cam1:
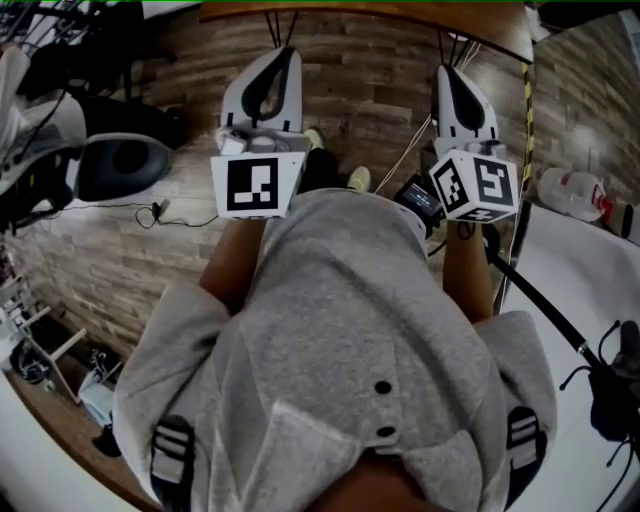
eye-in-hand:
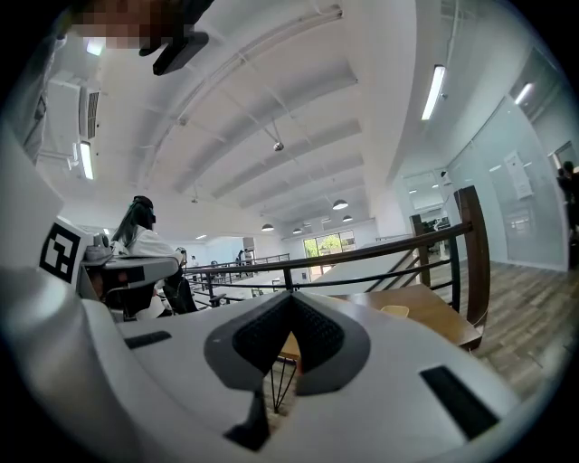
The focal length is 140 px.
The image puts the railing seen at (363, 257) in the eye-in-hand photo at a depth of 1.0m.
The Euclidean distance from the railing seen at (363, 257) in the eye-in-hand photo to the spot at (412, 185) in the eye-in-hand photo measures 3.7m.
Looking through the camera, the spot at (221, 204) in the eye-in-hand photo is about 5.8m away.
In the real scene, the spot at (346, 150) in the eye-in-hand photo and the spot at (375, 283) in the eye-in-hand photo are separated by 3.9m, point to point.
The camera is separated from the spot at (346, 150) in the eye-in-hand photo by 3.9m.
